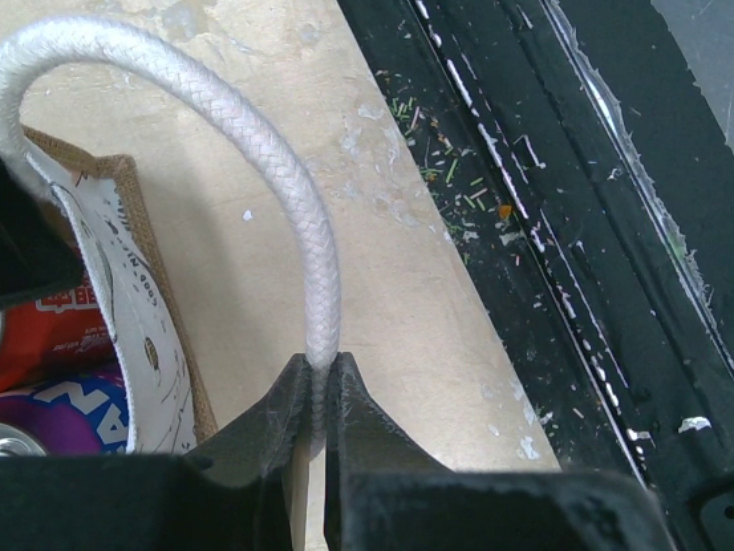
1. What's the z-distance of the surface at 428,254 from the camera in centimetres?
Approximately 28.3 cm.
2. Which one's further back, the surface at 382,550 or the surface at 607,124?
The surface at 607,124 sits farther back.
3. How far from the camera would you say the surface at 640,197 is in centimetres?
The surface at 640,197 sits about 27.4 cm away.
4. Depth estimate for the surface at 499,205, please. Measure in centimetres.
I'd estimate 30.0 cm.
